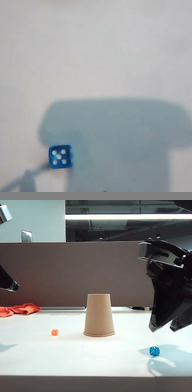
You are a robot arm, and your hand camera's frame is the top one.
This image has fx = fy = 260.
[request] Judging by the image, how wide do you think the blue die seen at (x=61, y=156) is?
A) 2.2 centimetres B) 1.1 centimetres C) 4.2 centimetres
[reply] B
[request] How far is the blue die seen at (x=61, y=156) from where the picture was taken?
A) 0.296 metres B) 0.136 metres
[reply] B
